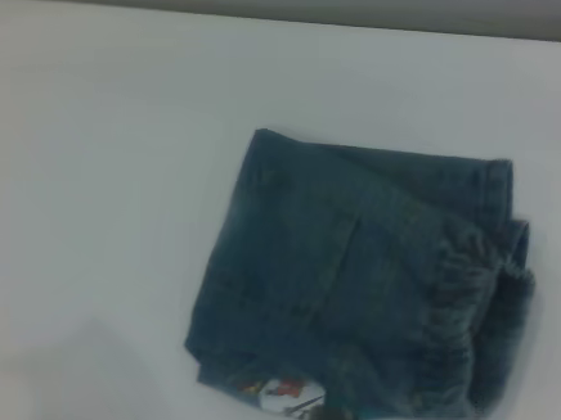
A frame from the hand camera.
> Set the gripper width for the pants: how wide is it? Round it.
~0.28 m
